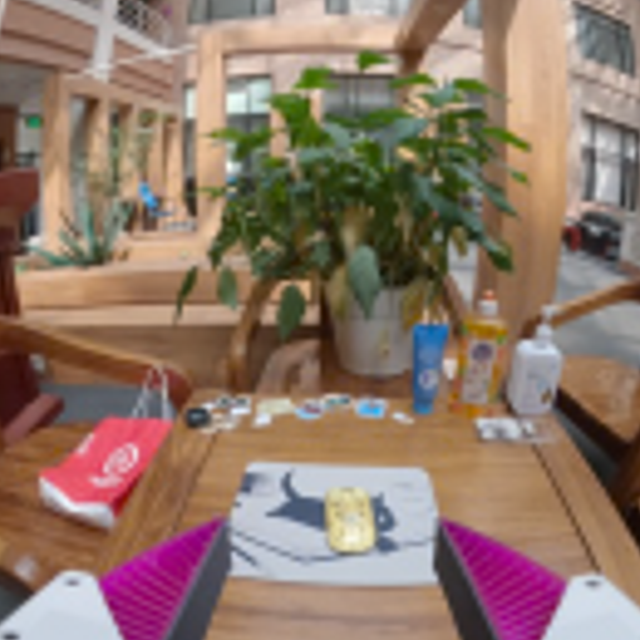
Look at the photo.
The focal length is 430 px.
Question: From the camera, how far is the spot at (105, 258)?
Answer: 2868 millimeters

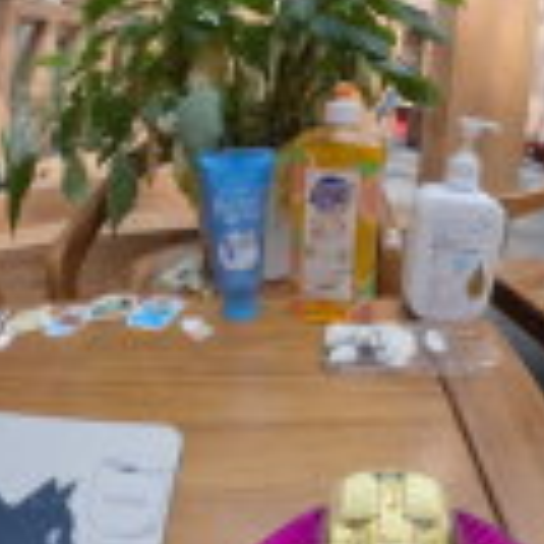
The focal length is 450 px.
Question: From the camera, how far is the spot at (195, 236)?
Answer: 1425 millimeters

